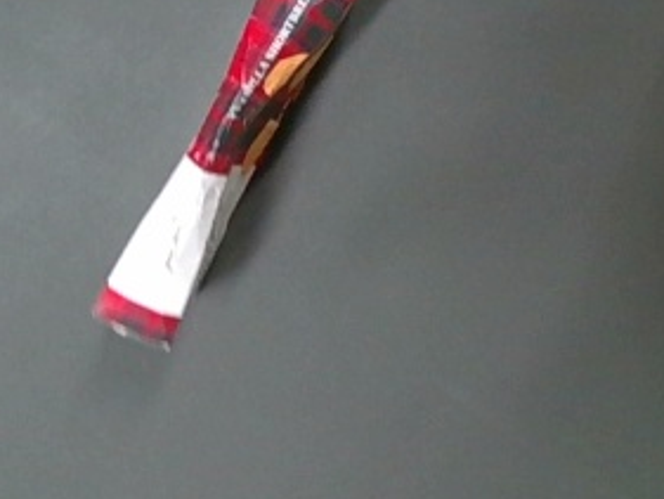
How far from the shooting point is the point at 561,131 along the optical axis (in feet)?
1.77

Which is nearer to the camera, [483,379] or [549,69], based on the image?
[549,69]

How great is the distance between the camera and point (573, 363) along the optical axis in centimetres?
57.6

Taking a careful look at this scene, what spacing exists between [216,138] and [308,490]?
0.875ft

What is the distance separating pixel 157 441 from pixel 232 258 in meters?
0.13

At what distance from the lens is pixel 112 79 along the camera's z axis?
518mm

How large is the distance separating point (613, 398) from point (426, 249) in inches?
6.30

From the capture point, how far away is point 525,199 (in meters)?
0.55

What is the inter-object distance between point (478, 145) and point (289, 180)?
0.11 metres

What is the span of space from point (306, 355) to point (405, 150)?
0.14 m

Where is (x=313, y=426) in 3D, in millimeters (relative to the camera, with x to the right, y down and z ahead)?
(-12, 112, 575)

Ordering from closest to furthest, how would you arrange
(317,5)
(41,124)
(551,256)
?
(317,5) < (41,124) < (551,256)

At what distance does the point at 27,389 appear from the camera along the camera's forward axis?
55.7 centimetres

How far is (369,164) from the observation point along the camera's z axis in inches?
21.20

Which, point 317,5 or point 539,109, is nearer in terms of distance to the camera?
point 317,5

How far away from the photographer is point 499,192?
547 millimetres

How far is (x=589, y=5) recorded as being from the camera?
0.53m

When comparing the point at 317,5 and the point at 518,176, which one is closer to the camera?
the point at 317,5

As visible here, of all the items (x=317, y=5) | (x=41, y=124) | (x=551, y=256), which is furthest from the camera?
(x=551, y=256)

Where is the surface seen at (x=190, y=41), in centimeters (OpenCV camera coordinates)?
(-7.9, -11.6, 51.6)

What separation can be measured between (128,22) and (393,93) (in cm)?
15.3

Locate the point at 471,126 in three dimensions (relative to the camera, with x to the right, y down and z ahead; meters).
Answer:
(0.082, -0.072, 0.537)

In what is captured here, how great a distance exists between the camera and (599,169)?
21.57 inches
